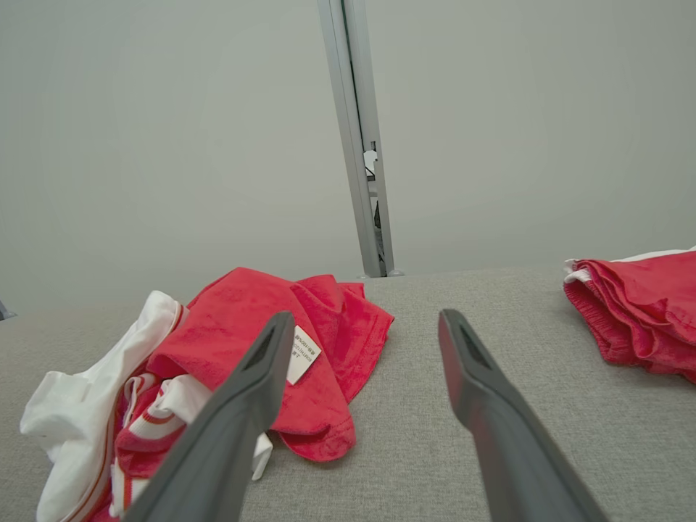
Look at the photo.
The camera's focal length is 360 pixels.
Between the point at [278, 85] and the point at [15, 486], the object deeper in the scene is the point at [278, 85].
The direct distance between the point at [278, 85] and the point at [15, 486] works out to 24.6in.
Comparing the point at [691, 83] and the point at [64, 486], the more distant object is the point at [691, 83].
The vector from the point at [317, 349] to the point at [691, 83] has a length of 28.9in.
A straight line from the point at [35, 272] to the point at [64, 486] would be 36.4in long.
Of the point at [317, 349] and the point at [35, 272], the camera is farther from the point at [35, 272].
